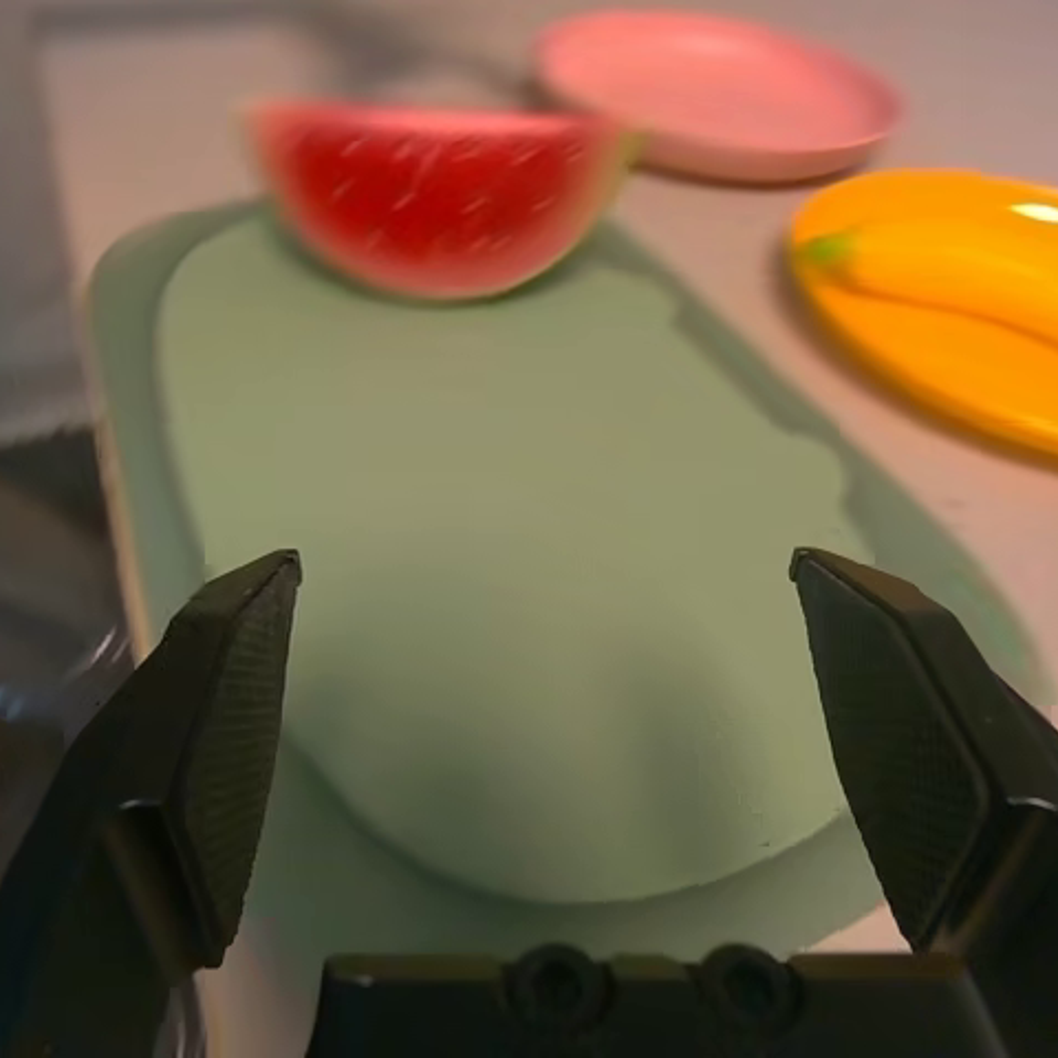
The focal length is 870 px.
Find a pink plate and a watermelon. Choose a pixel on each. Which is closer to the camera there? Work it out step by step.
Pink plate: pixel (735, 100), depth ≈ 45.3 cm
Watermelon: pixel (426, 203), depth ≈ 29.4 cm
Depths: 29.4 < 45.3
Closer: watermelon
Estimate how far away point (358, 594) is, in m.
0.228
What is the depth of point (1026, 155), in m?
0.431
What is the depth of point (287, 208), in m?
0.301
